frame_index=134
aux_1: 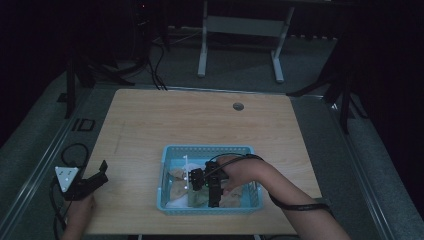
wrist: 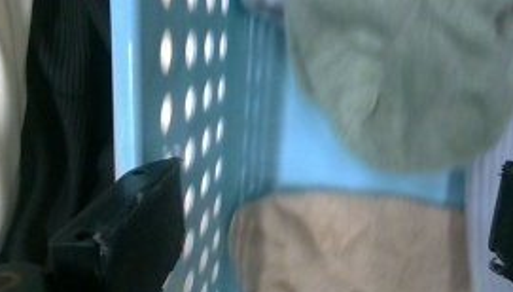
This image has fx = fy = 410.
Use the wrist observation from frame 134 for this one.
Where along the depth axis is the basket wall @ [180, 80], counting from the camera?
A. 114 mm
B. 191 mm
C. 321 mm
A

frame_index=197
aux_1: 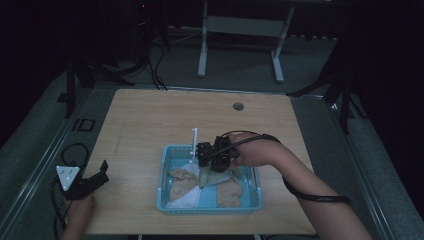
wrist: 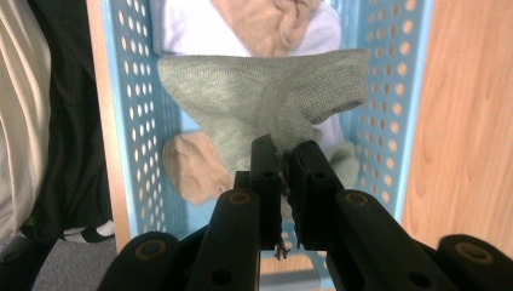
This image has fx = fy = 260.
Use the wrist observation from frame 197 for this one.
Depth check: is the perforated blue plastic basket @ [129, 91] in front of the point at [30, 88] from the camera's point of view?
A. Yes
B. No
A

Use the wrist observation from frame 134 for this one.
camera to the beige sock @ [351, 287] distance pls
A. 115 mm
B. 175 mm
B

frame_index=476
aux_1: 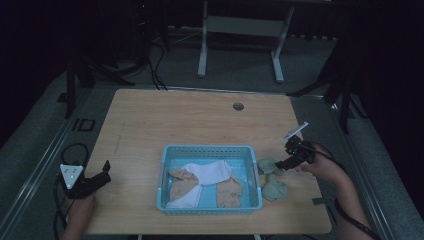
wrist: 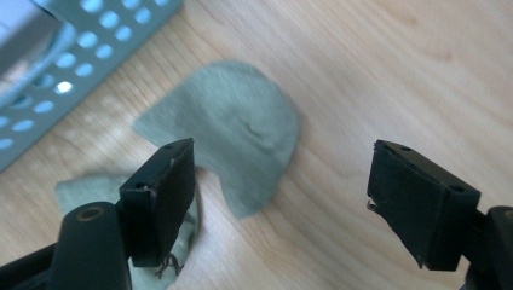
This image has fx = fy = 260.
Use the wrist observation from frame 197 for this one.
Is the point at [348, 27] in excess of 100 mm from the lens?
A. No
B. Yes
B

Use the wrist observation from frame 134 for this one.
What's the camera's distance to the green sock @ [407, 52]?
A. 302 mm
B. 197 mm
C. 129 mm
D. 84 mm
C

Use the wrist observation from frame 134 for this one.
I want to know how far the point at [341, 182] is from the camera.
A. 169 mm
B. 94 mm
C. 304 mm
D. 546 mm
A

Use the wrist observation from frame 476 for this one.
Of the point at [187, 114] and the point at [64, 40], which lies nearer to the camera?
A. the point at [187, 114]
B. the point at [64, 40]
B

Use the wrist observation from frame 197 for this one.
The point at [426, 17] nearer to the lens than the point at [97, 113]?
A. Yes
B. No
A

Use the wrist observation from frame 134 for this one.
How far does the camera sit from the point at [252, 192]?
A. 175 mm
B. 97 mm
A

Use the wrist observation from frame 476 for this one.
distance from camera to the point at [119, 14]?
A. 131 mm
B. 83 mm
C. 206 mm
A

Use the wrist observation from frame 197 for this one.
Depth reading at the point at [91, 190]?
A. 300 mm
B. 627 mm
A

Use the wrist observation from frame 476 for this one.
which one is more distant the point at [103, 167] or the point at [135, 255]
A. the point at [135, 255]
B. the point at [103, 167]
B

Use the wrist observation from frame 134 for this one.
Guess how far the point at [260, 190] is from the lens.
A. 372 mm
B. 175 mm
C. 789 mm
B

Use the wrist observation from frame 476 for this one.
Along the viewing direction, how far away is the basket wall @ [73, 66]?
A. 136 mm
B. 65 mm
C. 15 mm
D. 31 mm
A

